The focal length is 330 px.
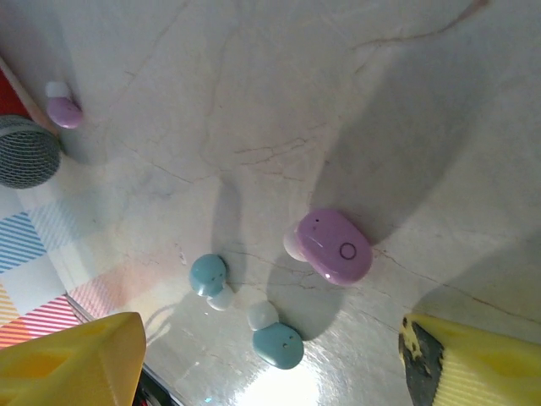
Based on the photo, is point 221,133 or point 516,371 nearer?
point 516,371

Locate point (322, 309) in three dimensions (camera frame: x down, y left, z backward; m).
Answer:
(0.036, -0.019, -0.114)

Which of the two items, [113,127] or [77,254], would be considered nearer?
[113,127]

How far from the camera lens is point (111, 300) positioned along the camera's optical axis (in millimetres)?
356

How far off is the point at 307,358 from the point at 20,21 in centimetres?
25.8

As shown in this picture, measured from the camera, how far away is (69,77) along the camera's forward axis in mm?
190

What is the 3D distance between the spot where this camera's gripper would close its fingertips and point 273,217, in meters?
0.04

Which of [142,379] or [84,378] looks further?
[142,379]

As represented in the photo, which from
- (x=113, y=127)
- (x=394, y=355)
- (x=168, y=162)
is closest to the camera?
(x=394, y=355)

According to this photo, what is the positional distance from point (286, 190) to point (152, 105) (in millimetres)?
74

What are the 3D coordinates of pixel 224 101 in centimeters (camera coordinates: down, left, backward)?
(-3.3, 1.4, -10.7)

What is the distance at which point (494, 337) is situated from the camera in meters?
0.07

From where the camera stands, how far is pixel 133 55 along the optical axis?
13.4cm

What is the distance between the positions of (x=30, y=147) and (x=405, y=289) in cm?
25.2

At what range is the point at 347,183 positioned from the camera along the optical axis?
86mm

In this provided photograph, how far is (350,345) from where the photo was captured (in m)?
0.11

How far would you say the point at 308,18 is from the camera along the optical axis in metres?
0.08

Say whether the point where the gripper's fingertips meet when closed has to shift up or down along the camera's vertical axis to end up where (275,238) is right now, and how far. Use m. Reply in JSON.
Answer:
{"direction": "up", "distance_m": 0.023}

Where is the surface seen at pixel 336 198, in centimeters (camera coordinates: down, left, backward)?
(-0.2, -1.9, -9.1)

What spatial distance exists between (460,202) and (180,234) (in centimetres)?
13.2

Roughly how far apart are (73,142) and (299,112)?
0.668 ft

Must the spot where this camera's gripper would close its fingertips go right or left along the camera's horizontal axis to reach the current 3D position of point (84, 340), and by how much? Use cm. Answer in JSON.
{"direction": "left", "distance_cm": 4.1}

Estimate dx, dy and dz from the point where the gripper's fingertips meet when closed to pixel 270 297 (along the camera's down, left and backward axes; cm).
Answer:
(0.2, 0.0, -4.1)

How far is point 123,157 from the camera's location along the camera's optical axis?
0.18 m

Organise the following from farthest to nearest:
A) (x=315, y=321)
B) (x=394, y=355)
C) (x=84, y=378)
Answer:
(x=315, y=321)
(x=394, y=355)
(x=84, y=378)

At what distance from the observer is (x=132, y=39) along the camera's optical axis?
12.9 centimetres

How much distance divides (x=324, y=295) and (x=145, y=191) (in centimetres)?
11.4
